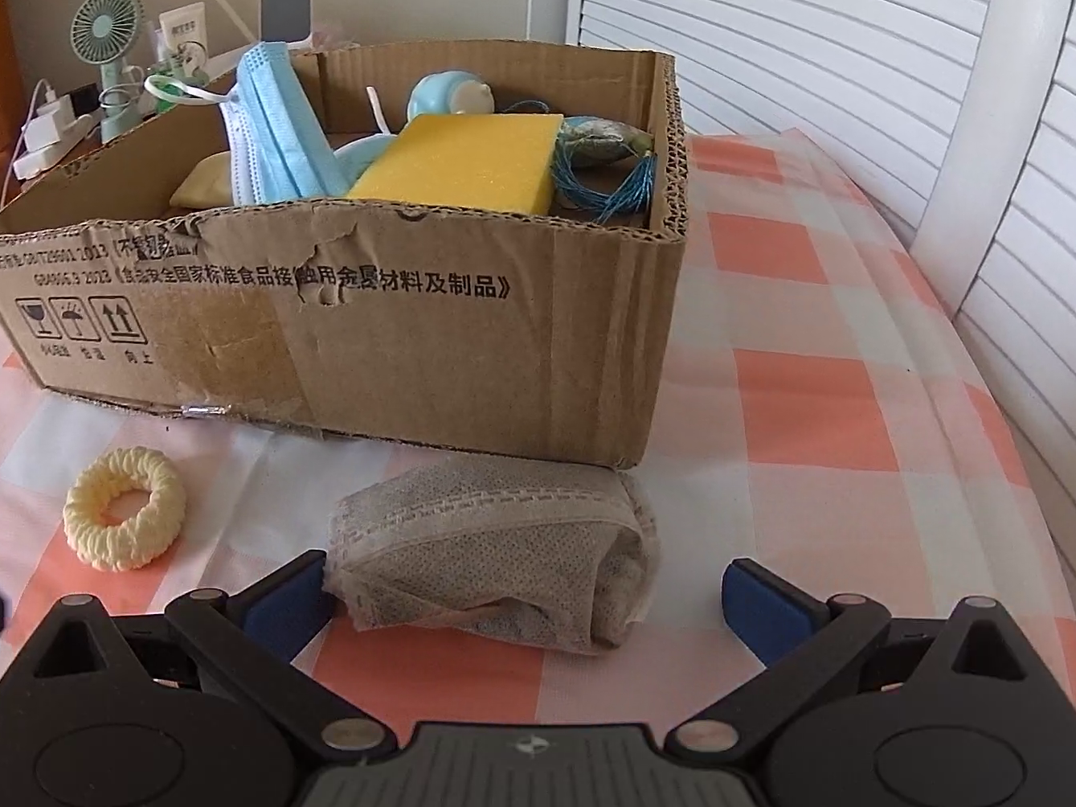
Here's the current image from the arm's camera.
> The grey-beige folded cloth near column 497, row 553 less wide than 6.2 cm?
yep
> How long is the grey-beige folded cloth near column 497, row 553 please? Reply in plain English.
Around 8 cm, longest side.
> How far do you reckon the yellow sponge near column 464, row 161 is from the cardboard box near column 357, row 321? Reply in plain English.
Close to 10 cm.
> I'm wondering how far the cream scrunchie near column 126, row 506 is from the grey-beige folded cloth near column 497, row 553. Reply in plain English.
Approximately 12 cm.
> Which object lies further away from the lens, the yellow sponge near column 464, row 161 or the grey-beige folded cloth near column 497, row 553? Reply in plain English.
I think the yellow sponge.
